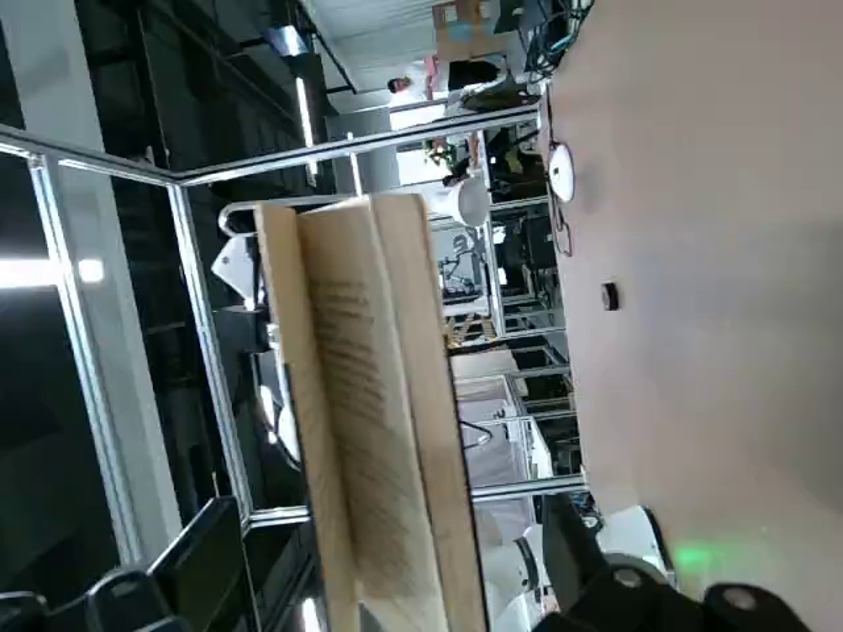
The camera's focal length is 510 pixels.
**Question:** I need the approach-axis distance from the fingertips to the book at <370, 421>. (in centimetres) Use a full sentence.
**Answer:** Along where the gripper points, the separation between its tips and the book at <370, 421> is 3.1 cm.

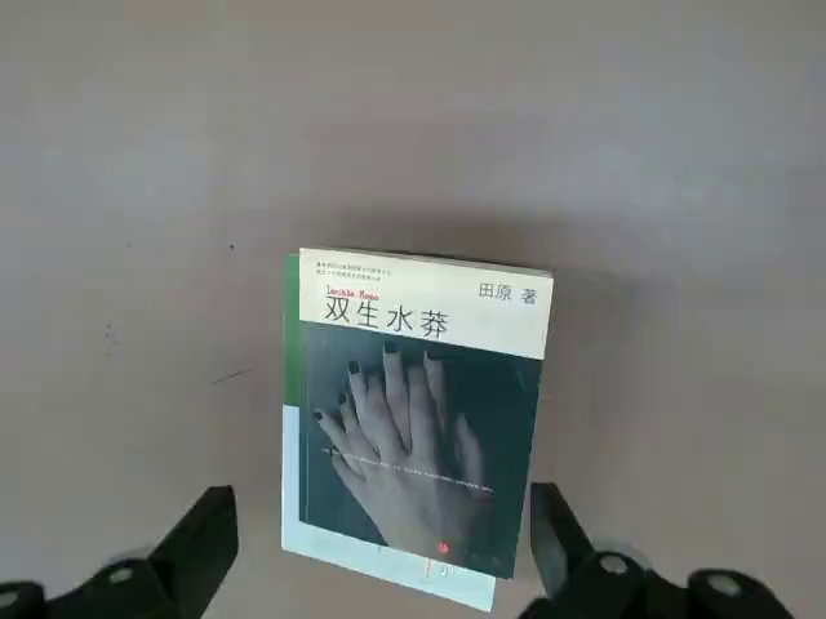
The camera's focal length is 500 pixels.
**Question:** I need the approach-axis distance from the fingertips to the green-and-white book at <291, 387>. (in centimetres) Use a full sentence.
**Answer:** Along where the gripper points, the separation between its tips and the green-and-white book at <291, 387> is 21.1 cm.

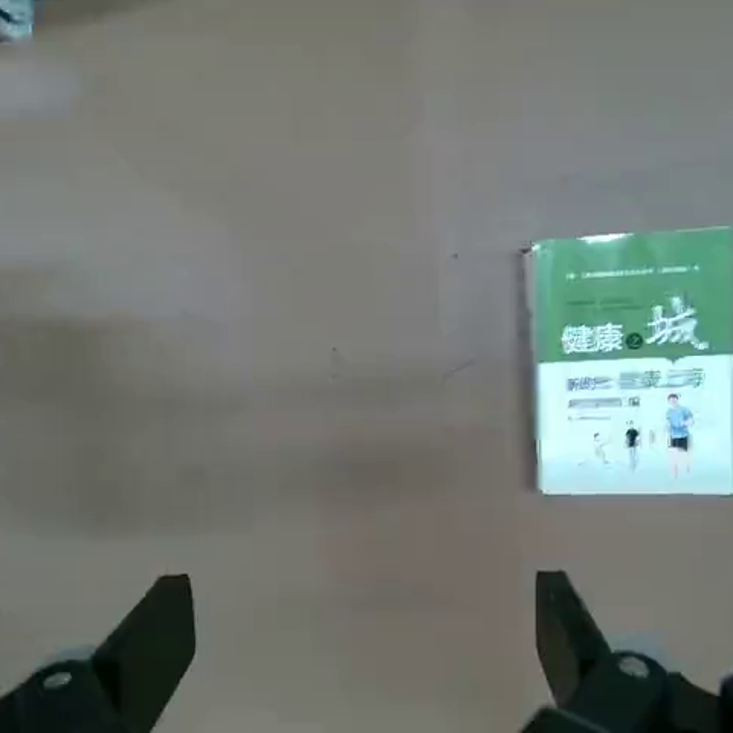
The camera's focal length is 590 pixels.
**Question:** I need the approach-axis distance from the fingertips to the green book. (in centimetres) Use a full sentence.
**Answer:** Along where the gripper points, the separation between its tips and the green book is 38.4 cm.

